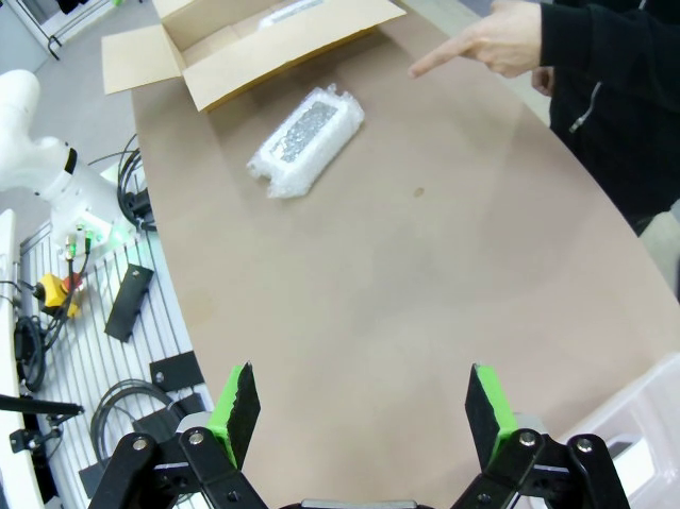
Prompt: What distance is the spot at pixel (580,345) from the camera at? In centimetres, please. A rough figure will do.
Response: roughly 39 centimetres

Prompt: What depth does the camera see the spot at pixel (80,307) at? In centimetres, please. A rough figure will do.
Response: roughly 68 centimetres

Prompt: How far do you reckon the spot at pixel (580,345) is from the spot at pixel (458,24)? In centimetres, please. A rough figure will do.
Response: roughly 182 centimetres

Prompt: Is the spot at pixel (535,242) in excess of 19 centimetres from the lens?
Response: yes

